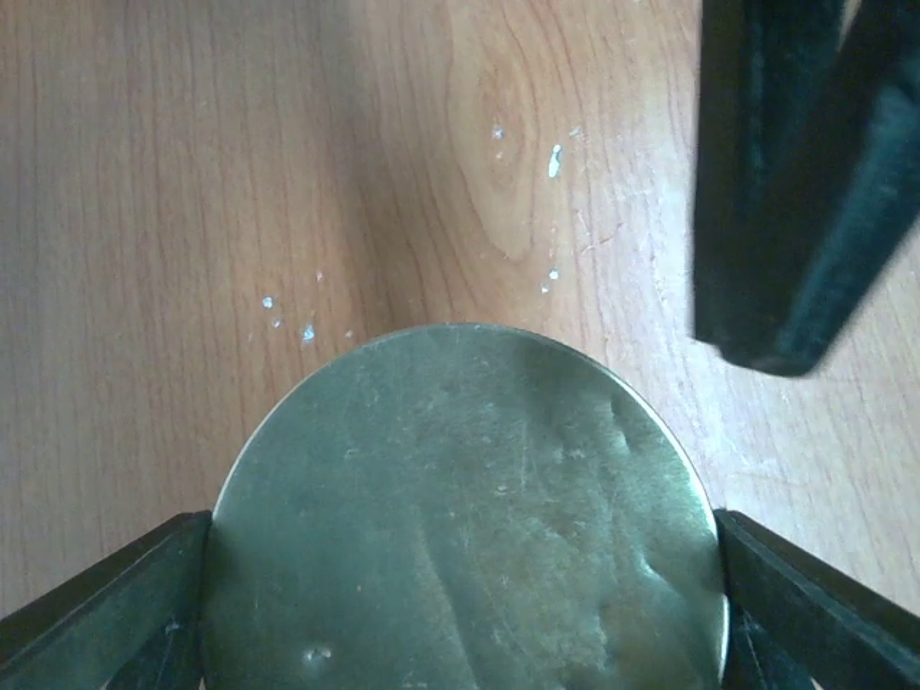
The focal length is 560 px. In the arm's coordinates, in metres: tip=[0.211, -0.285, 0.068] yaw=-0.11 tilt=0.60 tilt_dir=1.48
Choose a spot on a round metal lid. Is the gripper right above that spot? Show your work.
Round metal lid: at (460, 476)
Going straight down, the gripper lands at: (458, 550)
Offset right in the picture ≈ 0.000 m
Offset up in the picture ≈ 0.013 m
Picture right, in the arm's axes = (cos(yaw), sin(yaw)) = (cos(-0.11), sin(-0.11)) = (0.994, -0.110)
Picture up, in the arm's axes = (-sin(yaw), cos(yaw)) = (0.110, 0.994)
Move = offset right × picture right + offset up × picture up = 0.000 × (0.994, -0.110) + 0.013 × (0.110, 0.994) = (0.001, 0.013) m
Target = tip + move = (0.211, -0.285) + (0.001, 0.013) = (0.212, -0.272) m
Length of the move = √(0.001² + 0.013²) = 0.013 m
Lined up (within 0.02 m)? 0.013 < 0.02, so yes
